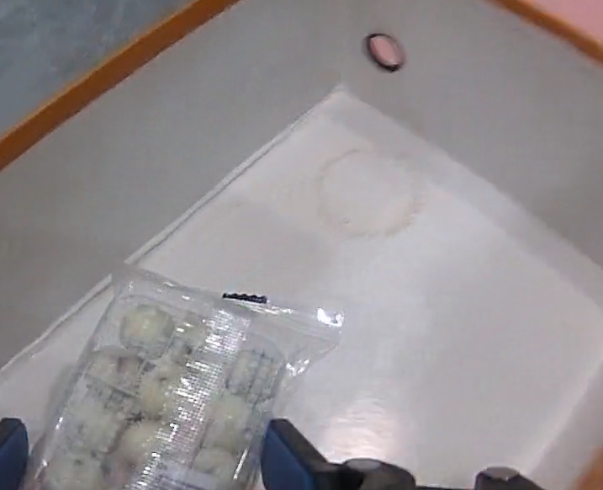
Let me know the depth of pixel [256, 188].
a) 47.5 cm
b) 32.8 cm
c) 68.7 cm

b

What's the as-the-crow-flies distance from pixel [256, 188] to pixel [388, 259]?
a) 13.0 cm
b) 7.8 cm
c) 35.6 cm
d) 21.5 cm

b

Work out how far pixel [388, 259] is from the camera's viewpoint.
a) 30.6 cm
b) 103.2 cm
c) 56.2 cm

a

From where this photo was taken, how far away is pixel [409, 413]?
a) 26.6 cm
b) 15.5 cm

a

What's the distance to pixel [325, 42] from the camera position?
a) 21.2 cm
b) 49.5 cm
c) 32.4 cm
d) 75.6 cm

c

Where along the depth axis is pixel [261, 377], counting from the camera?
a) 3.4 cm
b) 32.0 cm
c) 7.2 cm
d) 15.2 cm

d

